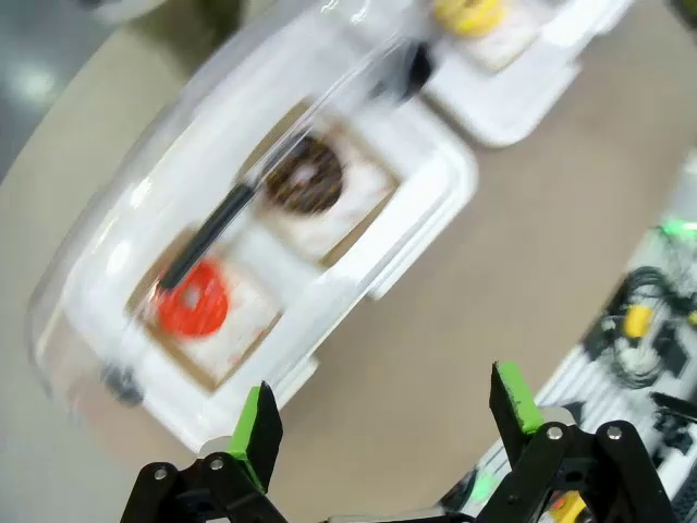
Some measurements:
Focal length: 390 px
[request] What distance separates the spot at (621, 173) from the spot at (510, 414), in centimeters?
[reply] Around 46.5 cm.
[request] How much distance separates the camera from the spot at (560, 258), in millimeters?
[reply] Maybe 420 mm.
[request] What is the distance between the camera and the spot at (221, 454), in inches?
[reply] It's about 3.7 in away.
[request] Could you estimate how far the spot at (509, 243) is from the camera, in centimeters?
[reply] The spot at (509, 243) sits about 41.3 cm away.
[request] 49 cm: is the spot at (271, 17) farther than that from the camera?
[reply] Nope
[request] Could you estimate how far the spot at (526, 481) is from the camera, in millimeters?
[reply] 75 mm, roughly.
